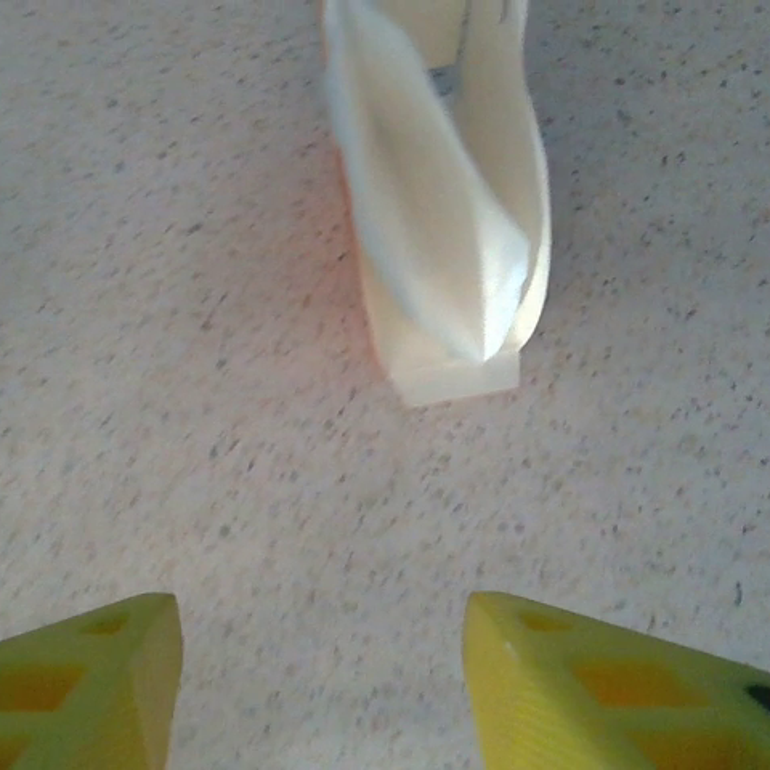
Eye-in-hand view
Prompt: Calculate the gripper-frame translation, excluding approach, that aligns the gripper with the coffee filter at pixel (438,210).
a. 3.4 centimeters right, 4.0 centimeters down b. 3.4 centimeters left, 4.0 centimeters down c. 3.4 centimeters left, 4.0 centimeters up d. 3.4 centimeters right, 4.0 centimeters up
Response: d.

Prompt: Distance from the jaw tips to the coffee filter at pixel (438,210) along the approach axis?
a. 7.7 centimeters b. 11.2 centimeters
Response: b.

